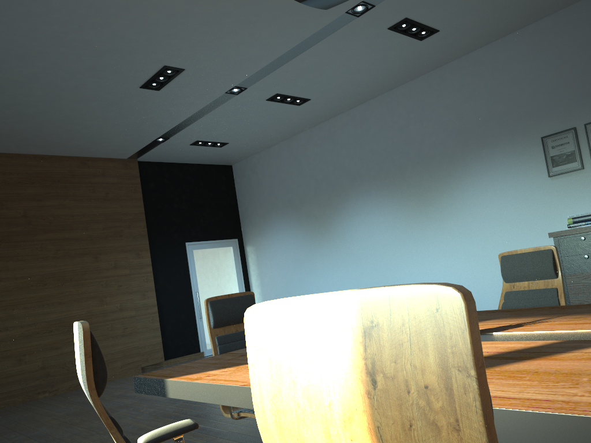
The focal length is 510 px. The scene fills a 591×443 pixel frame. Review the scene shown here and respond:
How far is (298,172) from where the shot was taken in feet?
30.1

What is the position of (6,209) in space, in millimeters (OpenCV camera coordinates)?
(-4300, -528, 7611)

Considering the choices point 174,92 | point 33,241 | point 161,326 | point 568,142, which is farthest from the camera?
point 161,326

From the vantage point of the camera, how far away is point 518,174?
6280mm

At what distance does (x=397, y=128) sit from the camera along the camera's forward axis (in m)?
7.54

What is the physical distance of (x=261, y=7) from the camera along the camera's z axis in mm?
4779

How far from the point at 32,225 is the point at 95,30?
4.13 meters

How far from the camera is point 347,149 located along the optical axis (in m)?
8.29

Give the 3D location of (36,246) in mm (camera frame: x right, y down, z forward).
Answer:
(-3956, 14, 7814)

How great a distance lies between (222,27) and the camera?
5043 millimetres

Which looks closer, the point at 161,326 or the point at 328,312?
the point at 328,312

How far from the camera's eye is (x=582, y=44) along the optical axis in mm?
5660

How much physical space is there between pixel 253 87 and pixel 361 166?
7.52 ft

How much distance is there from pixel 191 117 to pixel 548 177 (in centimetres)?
483

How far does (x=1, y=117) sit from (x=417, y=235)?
573cm

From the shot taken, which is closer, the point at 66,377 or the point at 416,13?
the point at 416,13

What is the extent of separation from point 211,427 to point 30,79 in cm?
412

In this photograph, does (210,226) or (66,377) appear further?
(210,226)

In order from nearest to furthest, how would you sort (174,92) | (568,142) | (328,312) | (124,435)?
(328,312)
(124,435)
(568,142)
(174,92)

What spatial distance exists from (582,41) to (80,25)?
17.2 feet

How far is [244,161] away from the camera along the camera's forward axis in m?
10.3

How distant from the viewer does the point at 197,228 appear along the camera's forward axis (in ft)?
32.3

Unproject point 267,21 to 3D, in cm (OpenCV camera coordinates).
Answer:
(-28, -221, 505)
